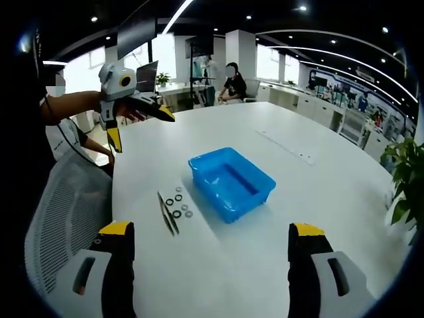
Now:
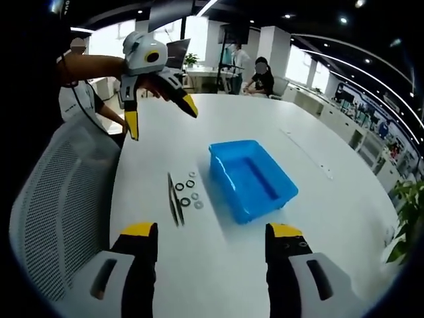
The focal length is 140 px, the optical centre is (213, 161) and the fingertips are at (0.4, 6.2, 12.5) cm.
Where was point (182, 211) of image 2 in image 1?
[175, 222]
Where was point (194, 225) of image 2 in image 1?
[187, 232]
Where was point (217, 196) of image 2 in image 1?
[204, 203]
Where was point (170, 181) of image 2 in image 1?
[160, 198]
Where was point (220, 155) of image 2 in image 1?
[200, 167]
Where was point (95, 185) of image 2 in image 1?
[95, 216]
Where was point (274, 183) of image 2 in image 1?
[253, 181]
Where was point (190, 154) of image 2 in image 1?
[174, 171]
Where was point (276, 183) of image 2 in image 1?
[255, 181]
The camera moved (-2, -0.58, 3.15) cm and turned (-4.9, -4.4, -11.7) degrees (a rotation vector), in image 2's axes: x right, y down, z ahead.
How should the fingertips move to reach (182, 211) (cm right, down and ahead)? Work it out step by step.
Same point in image 1: (175, 222)
Lens distortion: too large to triangulate
Depth ≈ 22.5 cm
Right of the camera ≈ -5.3 cm
Down from the camera ≈ 8.6 cm
Offset = (right, down, depth) − fingertips = (-5.3, 8.6, 22.5) − (0.4, 6.2, 12.5) = (-5.7, 2.4, 10.0) cm
Would the fingertips close on that exact spot? no
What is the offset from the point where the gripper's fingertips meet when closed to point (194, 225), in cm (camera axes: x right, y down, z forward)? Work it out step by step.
Same point in image 1: (187, 232)
Lens distortion: too large to triangulate
Depth ≈ 20.9 cm
Right of the camera ≈ -3.1 cm
Down from the camera ≈ 10.3 cm
Offset = (right, down, depth) − fingertips = (-3.1, 10.3, 20.9) − (0.4, 6.2, 12.5) = (-3.5, 4.1, 8.4) cm
Would the fingertips close on that exact spot? no
